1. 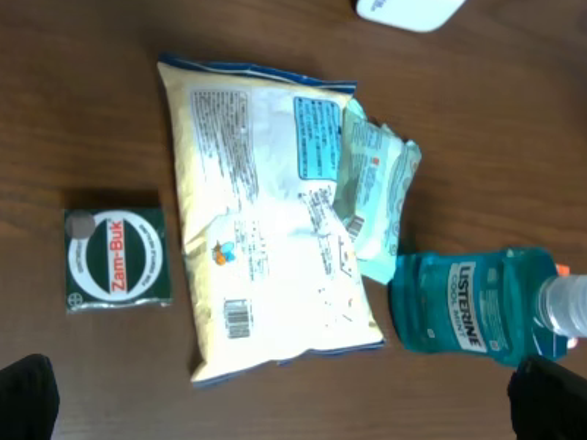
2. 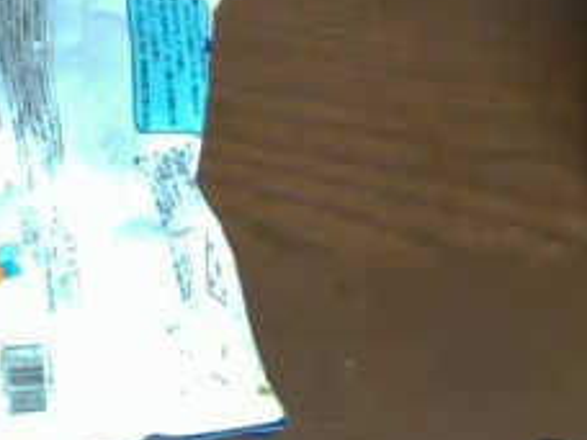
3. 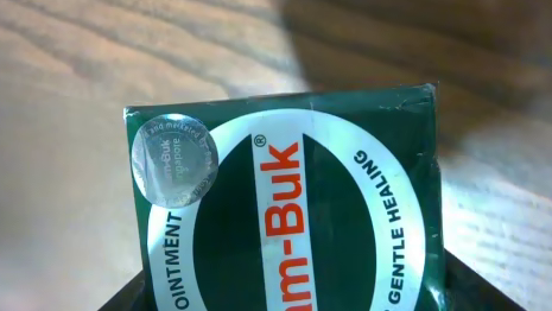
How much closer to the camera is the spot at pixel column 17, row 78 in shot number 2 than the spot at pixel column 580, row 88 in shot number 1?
232 mm.
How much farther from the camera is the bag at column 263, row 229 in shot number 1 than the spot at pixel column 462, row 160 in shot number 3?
190 mm.
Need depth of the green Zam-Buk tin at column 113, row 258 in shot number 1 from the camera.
Approx. 288 mm.
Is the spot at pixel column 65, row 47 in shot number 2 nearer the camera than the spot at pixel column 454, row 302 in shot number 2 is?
Yep.
